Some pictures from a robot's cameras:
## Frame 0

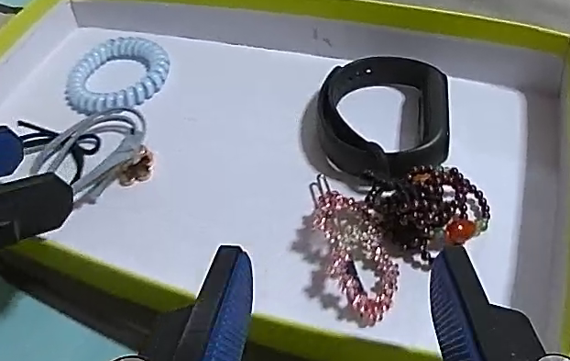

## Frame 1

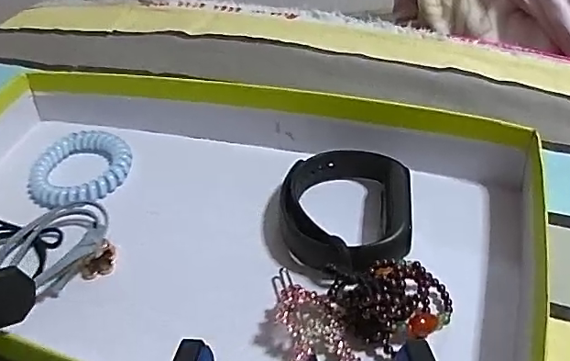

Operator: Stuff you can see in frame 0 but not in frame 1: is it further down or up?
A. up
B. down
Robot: B
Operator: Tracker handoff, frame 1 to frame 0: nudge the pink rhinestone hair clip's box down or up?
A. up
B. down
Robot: A
